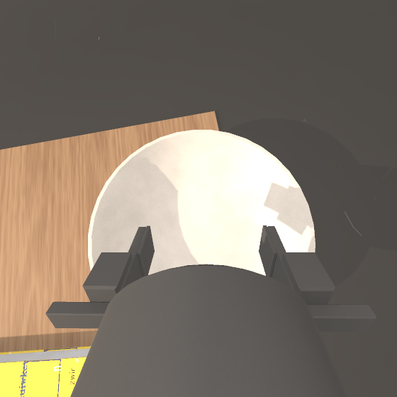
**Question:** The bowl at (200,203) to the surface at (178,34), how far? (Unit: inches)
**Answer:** Approx. 8.8 inches

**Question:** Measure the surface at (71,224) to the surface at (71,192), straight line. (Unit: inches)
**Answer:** Approx. 1.3 inches

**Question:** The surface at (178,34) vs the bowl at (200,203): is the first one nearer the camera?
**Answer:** No

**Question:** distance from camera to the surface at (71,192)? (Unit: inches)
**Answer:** Approx. 8.8 inches

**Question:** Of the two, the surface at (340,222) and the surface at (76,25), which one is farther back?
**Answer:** The surface at (76,25)

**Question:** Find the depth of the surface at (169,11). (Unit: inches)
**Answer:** Approx. 11.1 inches

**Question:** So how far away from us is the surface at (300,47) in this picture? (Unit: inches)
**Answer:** Approx. 10.1 inches

